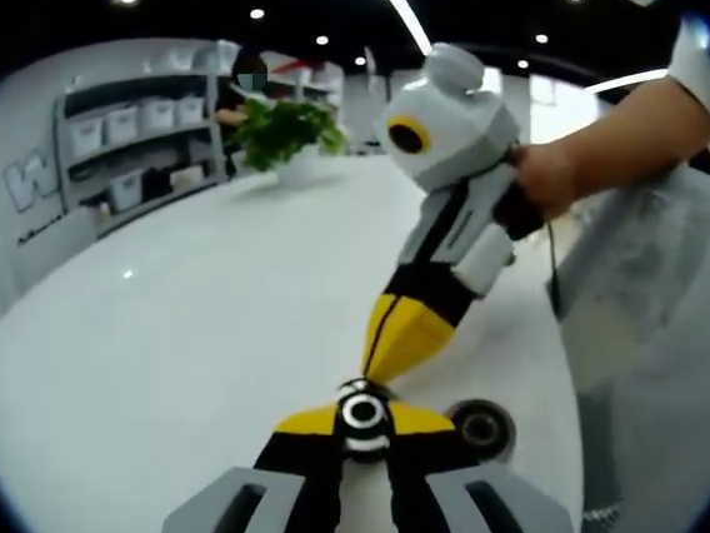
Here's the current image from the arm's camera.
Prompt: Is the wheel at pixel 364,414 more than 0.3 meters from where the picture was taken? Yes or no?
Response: No

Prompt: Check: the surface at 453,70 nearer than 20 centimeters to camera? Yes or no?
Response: Yes

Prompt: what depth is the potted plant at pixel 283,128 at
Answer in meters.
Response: Estimated at 0.656 meters.

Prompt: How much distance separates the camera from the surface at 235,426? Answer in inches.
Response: Roughly 5.0 inches.

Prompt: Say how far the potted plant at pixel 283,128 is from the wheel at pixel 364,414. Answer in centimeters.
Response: Close to 73.8 centimeters.

